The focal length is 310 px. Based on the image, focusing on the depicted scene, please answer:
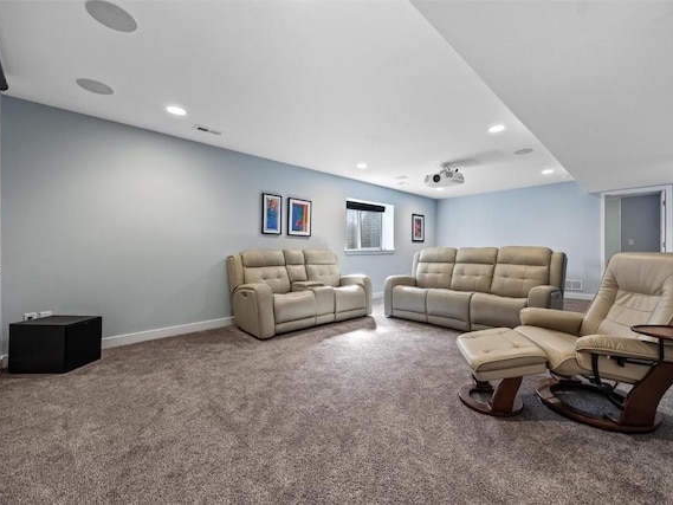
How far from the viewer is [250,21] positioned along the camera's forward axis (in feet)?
6.12

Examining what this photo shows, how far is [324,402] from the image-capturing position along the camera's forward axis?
2062 millimetres

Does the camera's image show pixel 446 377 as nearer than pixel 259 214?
Yes

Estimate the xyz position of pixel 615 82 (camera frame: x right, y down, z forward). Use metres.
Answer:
(1.82, -1.11, 1.95)

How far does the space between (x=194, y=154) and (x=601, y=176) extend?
5637mm

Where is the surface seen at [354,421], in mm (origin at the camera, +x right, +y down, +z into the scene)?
(110, 986, 1832)

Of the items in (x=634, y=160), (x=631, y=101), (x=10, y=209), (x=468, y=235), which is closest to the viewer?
(x=631, y=101)

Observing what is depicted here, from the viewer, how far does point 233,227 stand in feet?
14.1

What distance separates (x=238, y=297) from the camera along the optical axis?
392 centimetres

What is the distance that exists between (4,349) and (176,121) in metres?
2.53

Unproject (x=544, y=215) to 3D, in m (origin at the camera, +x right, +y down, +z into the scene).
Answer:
(4.30, -0.76, 6.26)

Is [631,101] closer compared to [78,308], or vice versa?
[631,101]

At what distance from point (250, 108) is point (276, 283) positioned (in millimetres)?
2188

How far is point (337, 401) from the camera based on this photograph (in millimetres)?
2075

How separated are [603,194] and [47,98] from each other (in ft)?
26.1

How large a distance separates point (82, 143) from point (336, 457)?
3.62 m

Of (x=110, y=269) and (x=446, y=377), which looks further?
(x=110, y=269)

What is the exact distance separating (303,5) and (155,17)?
0.87m

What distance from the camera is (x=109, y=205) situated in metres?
3.35

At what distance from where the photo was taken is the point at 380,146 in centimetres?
397

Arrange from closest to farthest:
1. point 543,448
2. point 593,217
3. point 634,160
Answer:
point 543,448 < point 634,160 < point 593,217

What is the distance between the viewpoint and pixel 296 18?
1.81m

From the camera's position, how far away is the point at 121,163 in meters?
3.42
